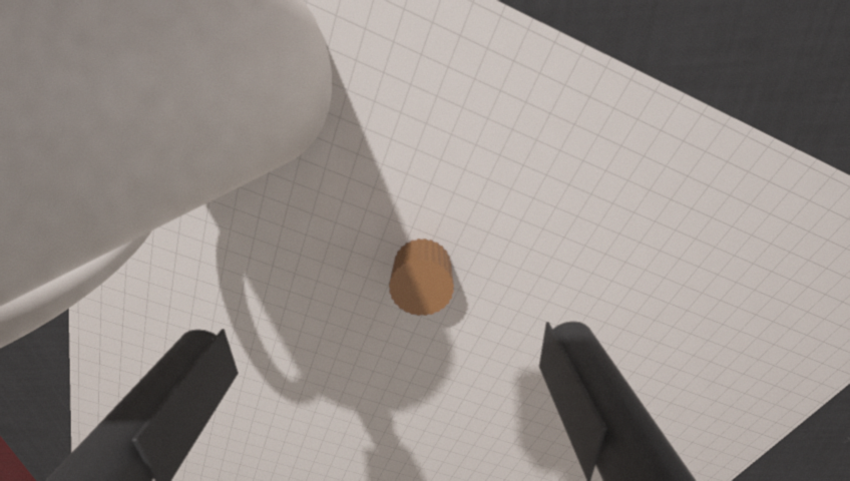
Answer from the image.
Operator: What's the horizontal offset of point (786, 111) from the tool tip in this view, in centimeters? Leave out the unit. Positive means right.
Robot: 14
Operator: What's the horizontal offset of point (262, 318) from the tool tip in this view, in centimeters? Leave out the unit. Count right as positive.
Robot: -6
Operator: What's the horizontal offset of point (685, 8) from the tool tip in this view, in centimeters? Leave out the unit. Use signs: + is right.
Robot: 9
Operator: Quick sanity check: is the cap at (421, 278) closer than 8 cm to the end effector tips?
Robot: yep
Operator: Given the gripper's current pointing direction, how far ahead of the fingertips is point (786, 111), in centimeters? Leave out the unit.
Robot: 5
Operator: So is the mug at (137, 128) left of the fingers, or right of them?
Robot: left
